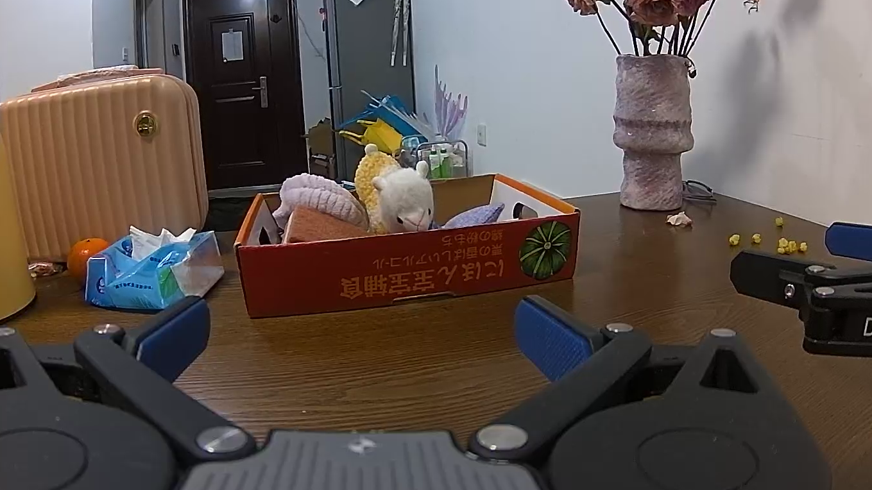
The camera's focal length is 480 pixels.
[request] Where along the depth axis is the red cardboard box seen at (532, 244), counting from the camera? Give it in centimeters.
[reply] Approximately 43.7 centimeters.
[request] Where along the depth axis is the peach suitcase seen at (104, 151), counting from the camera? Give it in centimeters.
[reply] Approximately 53.3 centimeters.
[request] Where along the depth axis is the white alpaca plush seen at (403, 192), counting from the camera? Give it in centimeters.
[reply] Approximately 42.0 centimeters.
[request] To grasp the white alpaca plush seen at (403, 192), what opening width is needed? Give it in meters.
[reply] Around 0.049 meters, I'd say.
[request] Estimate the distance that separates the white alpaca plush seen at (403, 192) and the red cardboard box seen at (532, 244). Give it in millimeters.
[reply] Around 136 millimeters, point to point.
